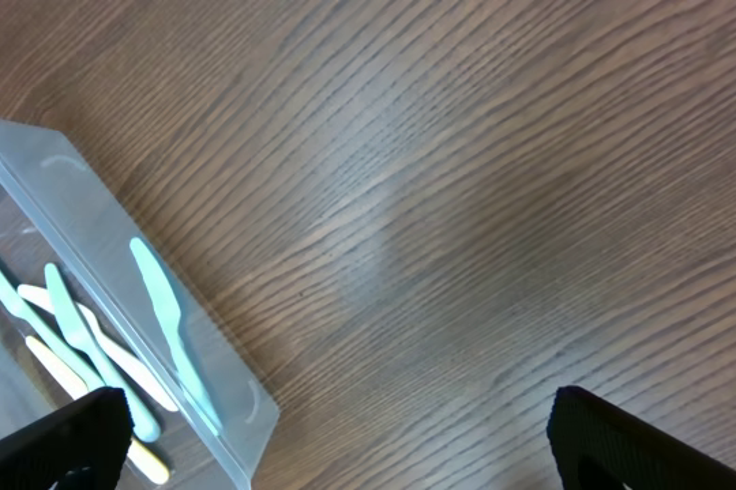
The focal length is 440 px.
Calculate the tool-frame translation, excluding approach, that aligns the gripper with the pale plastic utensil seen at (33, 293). 262 mm to the left; 125 mm down
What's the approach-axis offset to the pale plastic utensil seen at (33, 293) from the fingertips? approximately 253 mm
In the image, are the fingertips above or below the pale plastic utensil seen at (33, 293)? below
